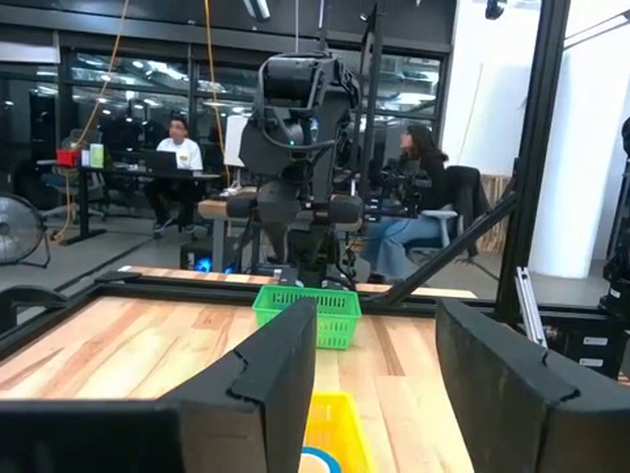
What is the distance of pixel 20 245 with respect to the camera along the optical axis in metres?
3.461

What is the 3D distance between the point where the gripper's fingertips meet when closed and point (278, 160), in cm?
40.2

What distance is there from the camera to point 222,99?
15.897ft

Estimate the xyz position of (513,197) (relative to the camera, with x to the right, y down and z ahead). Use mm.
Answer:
(348, -67, 722)

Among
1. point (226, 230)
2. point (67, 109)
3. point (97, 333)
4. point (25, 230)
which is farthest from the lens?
point (67, 109)

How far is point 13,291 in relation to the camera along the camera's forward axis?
0.627m

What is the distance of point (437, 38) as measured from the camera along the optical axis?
15.368 feet

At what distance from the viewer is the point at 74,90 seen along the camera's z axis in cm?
480.6

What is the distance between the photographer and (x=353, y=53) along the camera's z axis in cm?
498.2

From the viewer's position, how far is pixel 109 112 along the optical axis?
4.775 m

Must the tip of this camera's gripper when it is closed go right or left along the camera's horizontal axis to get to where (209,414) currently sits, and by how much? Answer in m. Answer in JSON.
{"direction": "left", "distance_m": 0.027}

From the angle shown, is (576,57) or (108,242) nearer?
(576,57)

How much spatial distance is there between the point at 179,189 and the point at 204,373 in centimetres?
436.8

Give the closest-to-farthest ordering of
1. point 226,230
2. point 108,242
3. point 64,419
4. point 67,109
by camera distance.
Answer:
1. point 64,419
2. point 226,230
3. point 108,242
4. point 67,109

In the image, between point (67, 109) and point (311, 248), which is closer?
point (311, 248)

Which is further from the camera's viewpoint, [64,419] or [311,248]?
[311,248]

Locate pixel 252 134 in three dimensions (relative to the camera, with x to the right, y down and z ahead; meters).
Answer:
(-0.070, -0.116, 0.490)

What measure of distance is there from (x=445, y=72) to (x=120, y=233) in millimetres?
3993

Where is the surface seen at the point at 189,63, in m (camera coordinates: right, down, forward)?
(-1.360, -1.885, 4.735)

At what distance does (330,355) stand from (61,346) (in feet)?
1.157

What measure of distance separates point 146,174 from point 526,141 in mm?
3775

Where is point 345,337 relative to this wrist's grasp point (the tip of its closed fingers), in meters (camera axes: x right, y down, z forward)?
(0.028, 0.123, 0.494)

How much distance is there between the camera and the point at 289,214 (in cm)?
54.1

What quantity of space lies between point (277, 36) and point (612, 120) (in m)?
3.567

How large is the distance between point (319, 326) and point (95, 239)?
458.0 cm

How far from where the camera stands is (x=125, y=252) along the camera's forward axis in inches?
160.28

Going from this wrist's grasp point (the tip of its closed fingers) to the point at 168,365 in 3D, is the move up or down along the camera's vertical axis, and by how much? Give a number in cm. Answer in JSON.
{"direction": "down", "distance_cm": 14.0}
